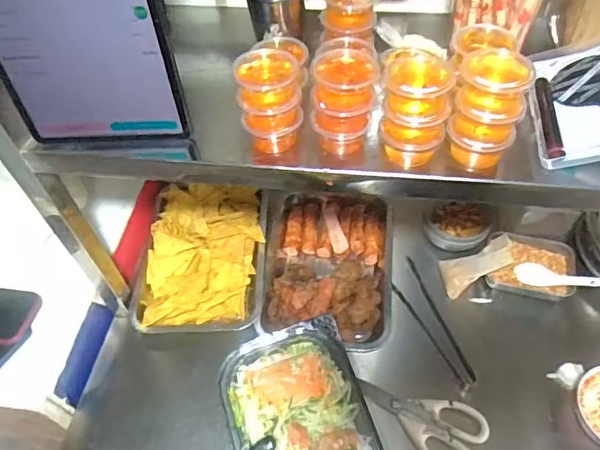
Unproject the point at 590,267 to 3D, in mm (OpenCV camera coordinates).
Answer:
(479, 70, 806)

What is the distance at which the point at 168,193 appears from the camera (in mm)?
916

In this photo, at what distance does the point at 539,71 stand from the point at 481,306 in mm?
441

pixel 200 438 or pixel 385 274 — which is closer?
pixel 200 438

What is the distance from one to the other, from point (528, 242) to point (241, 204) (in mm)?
509

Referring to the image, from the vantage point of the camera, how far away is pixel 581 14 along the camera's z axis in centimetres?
50.8

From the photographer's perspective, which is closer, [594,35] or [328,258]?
[594,35]

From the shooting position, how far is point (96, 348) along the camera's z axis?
78.2cm

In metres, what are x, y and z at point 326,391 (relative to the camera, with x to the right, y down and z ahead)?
(0.026, 0.162, 0.486)

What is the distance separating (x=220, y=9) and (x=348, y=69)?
0.34 m

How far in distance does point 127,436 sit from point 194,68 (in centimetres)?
52.3

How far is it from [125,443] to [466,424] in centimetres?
47.5

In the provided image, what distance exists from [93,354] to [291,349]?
41.2 centimetres

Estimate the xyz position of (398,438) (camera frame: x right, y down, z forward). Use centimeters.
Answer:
(13.7, 29.7, 68.8)

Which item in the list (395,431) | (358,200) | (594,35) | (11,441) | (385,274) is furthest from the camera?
(11,441)

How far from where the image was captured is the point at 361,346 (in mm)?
752

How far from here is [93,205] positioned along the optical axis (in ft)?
2.90

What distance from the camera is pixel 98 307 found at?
783 mm

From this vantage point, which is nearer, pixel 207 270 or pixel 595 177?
pixel 595 177

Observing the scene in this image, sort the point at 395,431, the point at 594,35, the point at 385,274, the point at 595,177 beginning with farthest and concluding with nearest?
the point at 385,274
the point at 395,431
the point at 594,35
the point at 595,177

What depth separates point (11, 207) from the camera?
803 mm

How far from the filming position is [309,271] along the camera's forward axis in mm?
852

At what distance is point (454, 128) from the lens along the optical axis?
0.46 meters
